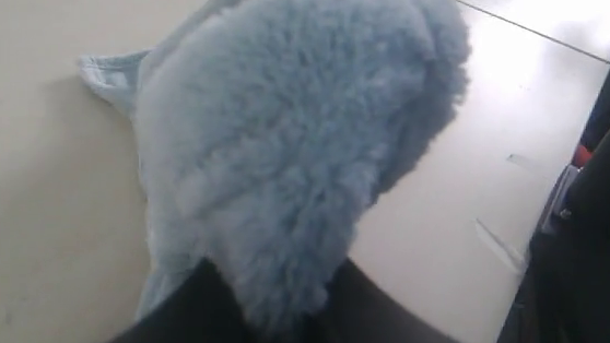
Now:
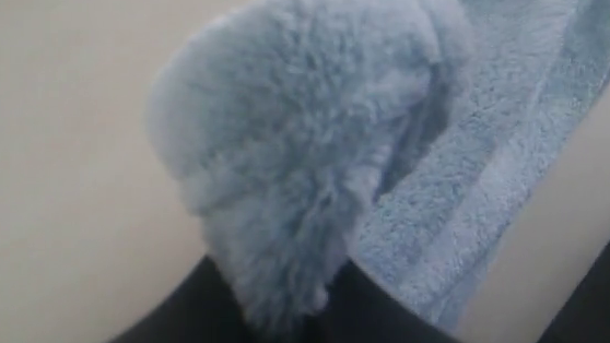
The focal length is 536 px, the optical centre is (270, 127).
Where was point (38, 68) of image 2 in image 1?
out of view
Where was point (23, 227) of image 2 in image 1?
out of view
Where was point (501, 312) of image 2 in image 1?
out of view
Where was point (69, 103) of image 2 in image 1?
out of view
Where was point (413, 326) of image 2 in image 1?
on the gripper
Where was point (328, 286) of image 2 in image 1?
on the gripper
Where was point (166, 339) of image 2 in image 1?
on the gripper
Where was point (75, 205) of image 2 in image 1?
out of view
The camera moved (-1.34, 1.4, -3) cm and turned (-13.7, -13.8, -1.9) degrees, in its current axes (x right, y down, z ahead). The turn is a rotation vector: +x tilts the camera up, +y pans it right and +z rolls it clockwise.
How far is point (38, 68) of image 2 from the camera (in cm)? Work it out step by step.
In image 1: out of view, so can't triangulate
Estimated depth ≈ 53.8 cm
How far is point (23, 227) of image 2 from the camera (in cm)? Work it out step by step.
In image 1: out of view, so can't triangulate
Estimated depth ≈ 44.0 cm
